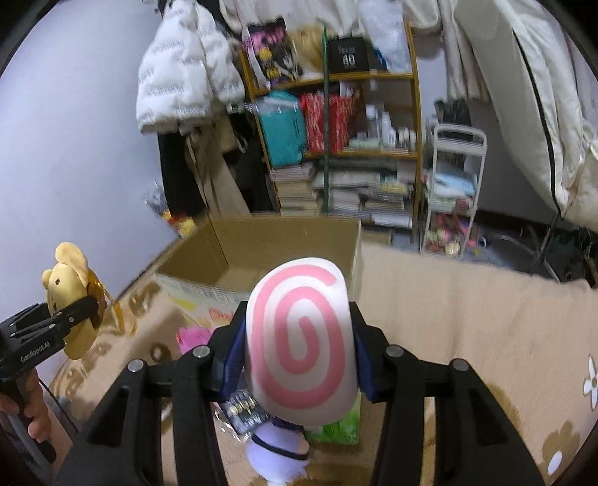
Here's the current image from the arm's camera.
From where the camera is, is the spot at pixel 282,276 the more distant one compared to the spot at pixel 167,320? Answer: No.
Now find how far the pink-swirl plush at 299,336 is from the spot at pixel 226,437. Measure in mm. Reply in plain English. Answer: Looks like 226 mm.
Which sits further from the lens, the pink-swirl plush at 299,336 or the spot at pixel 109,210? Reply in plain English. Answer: Looks like the spot at pixel 109,210.
